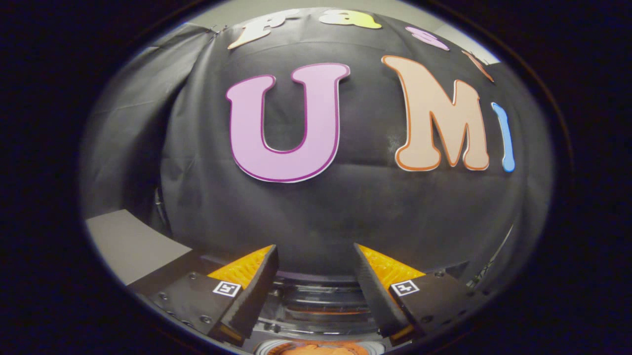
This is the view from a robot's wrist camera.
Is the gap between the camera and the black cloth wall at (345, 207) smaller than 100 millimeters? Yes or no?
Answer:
No
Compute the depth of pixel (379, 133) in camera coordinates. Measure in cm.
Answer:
~27 centimeters
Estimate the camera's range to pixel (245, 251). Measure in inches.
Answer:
~16 inches
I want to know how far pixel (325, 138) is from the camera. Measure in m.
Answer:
~0.29 meters
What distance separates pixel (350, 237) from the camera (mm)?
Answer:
~336 millimeters
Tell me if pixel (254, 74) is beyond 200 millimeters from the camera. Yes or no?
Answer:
Yes
